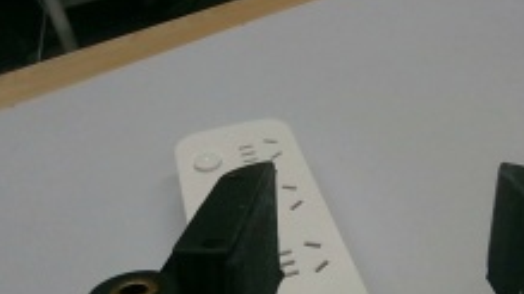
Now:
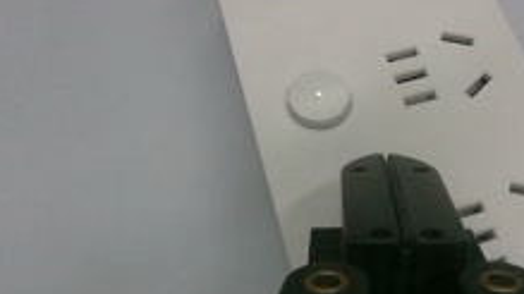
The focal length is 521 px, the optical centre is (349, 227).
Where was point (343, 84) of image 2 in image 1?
hidden
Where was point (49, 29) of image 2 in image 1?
[87, 201]
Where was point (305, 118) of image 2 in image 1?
hidden
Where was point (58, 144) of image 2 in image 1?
[86, 253]
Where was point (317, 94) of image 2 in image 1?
hidden
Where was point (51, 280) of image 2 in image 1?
out of view
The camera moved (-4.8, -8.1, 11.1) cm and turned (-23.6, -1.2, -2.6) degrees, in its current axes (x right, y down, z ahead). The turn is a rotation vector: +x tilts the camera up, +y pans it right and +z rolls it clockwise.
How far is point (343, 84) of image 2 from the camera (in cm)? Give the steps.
In image 1: hidden, so can't triangulate
Estimated depth ≈ 12.2 cm
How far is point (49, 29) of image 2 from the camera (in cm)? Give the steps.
In image 1: (87, 201)
Lens distortion: small
Without the rotation = (87, 201) rotated by (23.6, 1.2, 2.6) degrees = (77, -44)
Disparity in y = -44 - 29 = -73 px
Pixels from centre = -44 - 227 = -271 px
Depth = (focal length × move down - pixels from centre × move ahead) / disparity = (521 × (-8.1) - (-271) × 11.1) / (-73) = (-4220.1 - (-3008.1)) / (-73) = -1212 / (-73) = 16.6 cm
